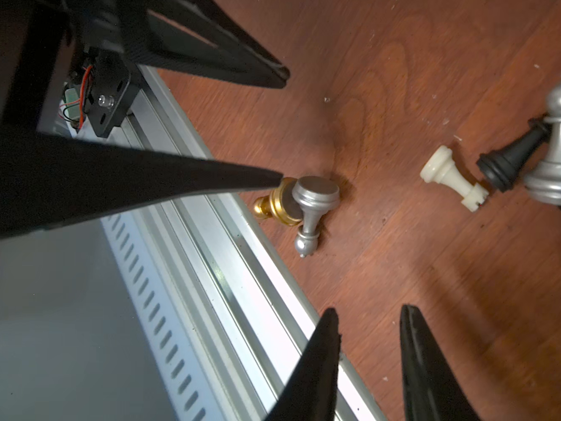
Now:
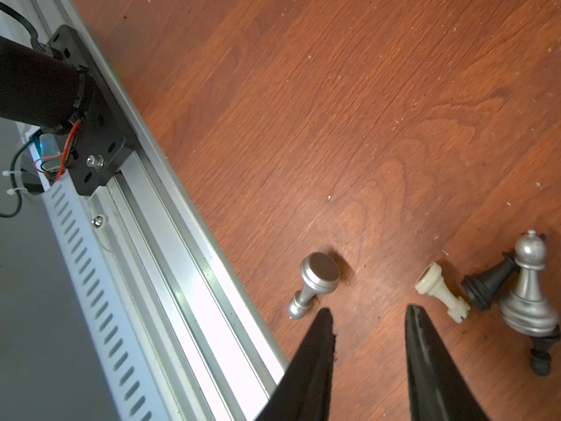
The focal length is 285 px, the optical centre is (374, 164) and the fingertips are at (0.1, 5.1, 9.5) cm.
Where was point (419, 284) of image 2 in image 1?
[425, 169]
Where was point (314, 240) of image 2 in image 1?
[312, 148]
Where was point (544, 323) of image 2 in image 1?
out of view
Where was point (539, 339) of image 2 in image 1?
out of view
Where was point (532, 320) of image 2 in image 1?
out of view
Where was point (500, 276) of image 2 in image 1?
[525, 147]
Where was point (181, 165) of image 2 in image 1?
[182, 94]
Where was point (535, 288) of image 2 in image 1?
out of view
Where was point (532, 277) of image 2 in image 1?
out of view
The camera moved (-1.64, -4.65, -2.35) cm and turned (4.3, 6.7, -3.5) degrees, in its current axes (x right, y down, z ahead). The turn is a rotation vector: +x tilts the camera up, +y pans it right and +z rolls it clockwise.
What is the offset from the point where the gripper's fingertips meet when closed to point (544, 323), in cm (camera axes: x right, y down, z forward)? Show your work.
Match in image 1: out of view, so can't triangulate
Depth by eye ~ 12.5 cm
Right of the camera ~ 7.5 cm
Down from the camera ~ 6.6 cm
From the fingertips = (right, down, depth) - fingertips = (7.5, 6.6, 12.5) - (0.1, 5.1, 9.5) = (7.4, 1.5, 3.0) cm
Between the fingers? no
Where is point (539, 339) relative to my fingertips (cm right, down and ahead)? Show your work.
Match in image 1: out of view, so can't triangulate
Depth by eye ~ 13.2 cm
Right of the camera ~ 7.7 cm
Down from the camera ~ 7.6 cm
From the fingertips = (right, down, depth) - fingertips = (7.7, 7.6, 13.2) - (0.1, 5.1, 9.5) = (7.6, 2.5, 3.7) cm
Between the fingers? no
